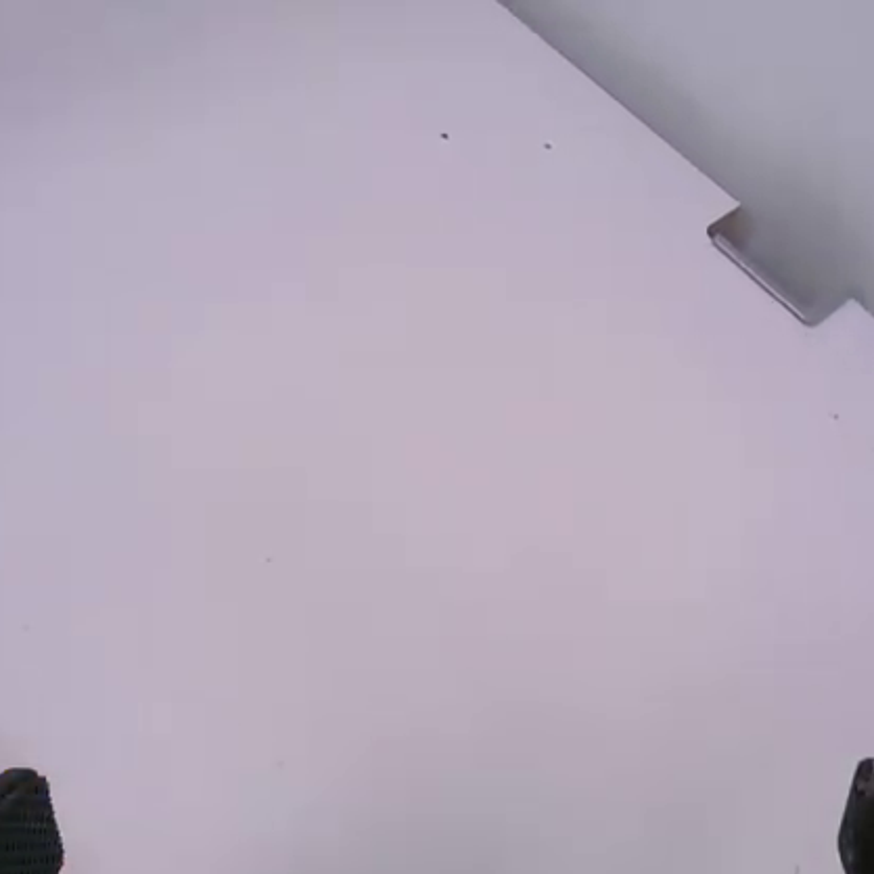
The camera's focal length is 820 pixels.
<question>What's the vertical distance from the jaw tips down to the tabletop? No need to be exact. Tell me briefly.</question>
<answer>The fingertips are 16 centimetres off the tabletop.</answer>
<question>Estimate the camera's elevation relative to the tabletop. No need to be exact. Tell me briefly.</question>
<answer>The lens's height over the tabletop is 26 centimetres.</answer>
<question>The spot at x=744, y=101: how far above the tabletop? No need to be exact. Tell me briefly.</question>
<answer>The spot at x=744, y=101 is 2 centimetres above the tabletop.</answer>
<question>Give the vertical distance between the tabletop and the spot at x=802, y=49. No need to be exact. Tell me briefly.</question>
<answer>Measured up from the tabletop, the spot at x=802, y=49 is at 6 centimetres.</answer>
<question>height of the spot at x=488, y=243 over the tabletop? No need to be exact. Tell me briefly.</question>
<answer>Relative to the tabletop, the height of the spot at x=488, y=243 is 0 centimetres.</answer>
